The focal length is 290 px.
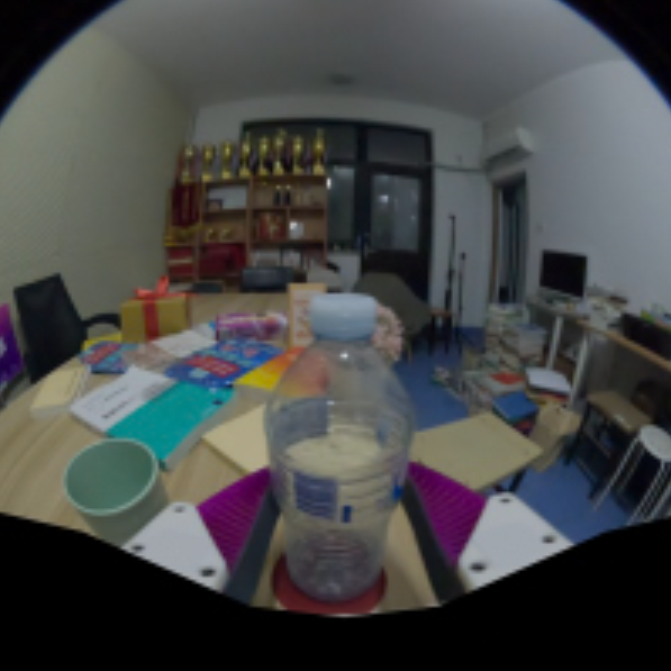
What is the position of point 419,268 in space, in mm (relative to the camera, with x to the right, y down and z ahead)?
(1038, -846, 3497)

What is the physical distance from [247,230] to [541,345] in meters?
2.956

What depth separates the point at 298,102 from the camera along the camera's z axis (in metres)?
2.712

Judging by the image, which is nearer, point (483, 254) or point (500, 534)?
point (500, 534)

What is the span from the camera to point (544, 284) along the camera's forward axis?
7.092 feet

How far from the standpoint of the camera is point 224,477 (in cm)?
27.7

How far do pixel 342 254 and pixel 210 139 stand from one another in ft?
7.431

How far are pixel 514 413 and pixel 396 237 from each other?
2.581 m

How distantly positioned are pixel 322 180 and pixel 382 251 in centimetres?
110.9

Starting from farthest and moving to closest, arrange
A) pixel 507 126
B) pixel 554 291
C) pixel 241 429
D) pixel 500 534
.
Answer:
1. pixel 507 126
2. pixel 554 291
3. pixel 241 429
4. pixel 500 534

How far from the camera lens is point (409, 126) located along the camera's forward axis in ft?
9.481

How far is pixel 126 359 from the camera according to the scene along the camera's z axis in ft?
1.831

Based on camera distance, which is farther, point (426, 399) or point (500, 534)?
point (426, 399)

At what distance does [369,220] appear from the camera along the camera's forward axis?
129.62 inches

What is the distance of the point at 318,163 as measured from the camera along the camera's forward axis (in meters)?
2.812

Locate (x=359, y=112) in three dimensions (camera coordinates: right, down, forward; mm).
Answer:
(256, -2729, 2809)

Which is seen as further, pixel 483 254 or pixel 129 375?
pixel 483 254

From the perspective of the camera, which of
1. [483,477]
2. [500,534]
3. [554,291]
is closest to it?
[500,534]

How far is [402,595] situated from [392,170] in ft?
12.315

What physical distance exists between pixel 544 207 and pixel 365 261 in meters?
2.144

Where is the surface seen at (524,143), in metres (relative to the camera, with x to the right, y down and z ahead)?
(1.861, -1.977, 1.974)

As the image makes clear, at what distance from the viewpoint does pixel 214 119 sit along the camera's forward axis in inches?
105.01

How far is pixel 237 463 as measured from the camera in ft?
0.952
